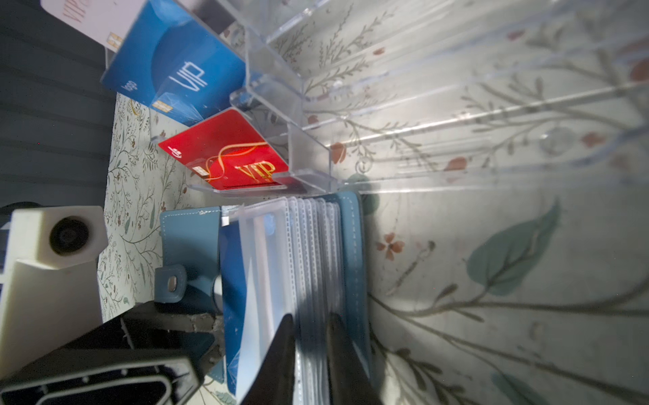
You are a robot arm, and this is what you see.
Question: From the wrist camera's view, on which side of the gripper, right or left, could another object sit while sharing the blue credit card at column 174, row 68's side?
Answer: left

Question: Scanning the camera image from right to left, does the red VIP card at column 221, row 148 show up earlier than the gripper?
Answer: no

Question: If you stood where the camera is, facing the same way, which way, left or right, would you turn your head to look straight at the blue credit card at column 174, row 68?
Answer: left

